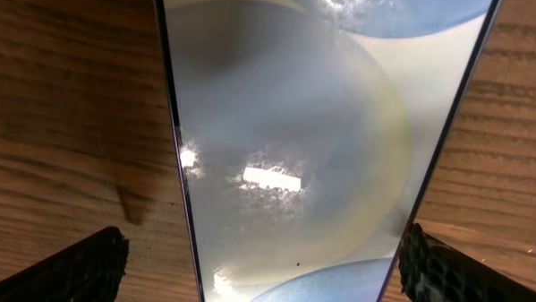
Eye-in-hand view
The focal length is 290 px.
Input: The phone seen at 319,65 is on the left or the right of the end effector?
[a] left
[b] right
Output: [b] right
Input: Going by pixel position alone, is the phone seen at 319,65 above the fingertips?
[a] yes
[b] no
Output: [a] yes
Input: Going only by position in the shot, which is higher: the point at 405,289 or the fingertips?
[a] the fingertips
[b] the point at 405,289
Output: [a] the fingertips
